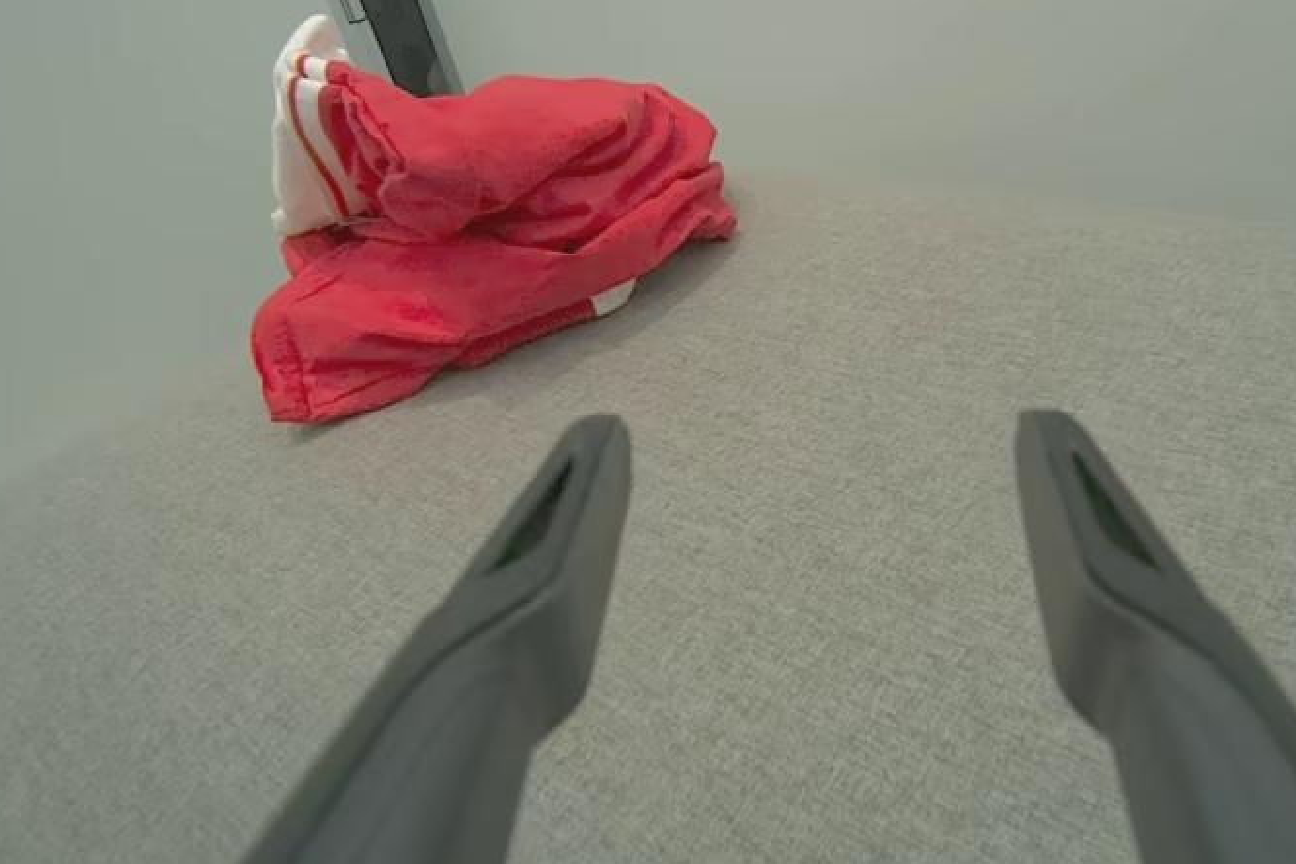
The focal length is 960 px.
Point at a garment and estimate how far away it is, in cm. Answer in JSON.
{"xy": [479, 209], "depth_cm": 35.0}
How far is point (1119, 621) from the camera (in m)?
0.081
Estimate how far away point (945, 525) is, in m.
0.267
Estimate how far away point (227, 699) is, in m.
0.278
